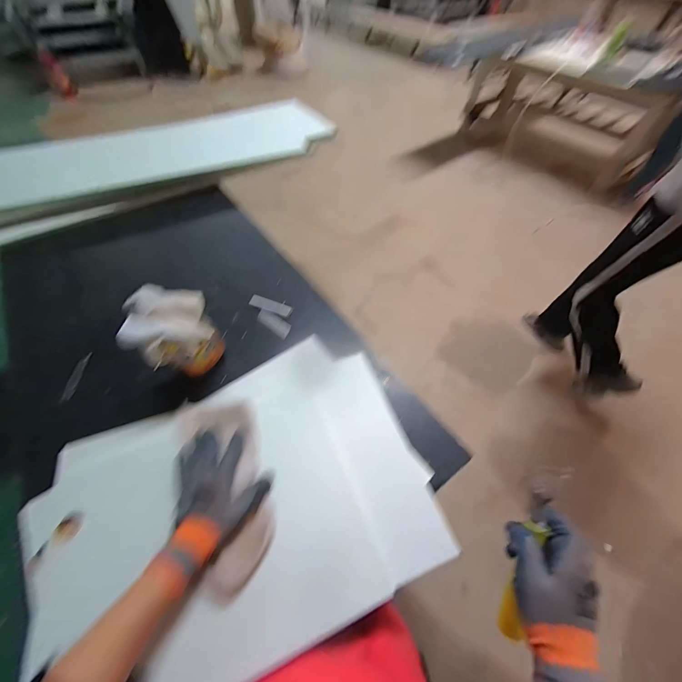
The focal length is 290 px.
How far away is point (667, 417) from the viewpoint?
1206mm

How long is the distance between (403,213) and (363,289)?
57.6cm

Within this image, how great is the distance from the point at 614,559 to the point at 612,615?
0.178m

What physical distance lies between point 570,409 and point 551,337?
40.3 cm

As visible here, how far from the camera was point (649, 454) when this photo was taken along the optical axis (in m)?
1.227

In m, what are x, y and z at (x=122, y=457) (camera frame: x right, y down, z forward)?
(-0.380, 0.203, 0.510)

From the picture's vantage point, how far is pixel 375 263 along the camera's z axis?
180.0 centimetres

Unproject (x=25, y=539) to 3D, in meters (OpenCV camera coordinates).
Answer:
(-0.468, 0.295, 0.435)

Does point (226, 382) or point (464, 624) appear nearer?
point (226, 382)

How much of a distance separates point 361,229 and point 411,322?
645 millimetres

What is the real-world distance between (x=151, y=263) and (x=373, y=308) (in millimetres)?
1231

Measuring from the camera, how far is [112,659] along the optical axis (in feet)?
0.930

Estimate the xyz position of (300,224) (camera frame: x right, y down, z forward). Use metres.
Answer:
(-0.228, -0.662, 1.665)

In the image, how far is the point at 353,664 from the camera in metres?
0.344

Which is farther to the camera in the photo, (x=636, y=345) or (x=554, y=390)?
(x=554, y=390)

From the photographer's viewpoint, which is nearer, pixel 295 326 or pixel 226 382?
pixel 226 382

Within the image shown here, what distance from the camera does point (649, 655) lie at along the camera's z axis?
0.944 meters

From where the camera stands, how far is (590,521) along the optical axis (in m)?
1.148

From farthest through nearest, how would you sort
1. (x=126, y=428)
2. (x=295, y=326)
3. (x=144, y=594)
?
1. (x=295, y=326)
2. (x=126, y=428)
3. (x=144, y=594)

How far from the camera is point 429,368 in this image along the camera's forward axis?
150.0 centimetres

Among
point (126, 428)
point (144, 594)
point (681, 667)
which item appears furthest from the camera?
point (681, 667)

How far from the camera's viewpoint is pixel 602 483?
126.9cm

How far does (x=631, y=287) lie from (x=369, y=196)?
1.526 meters
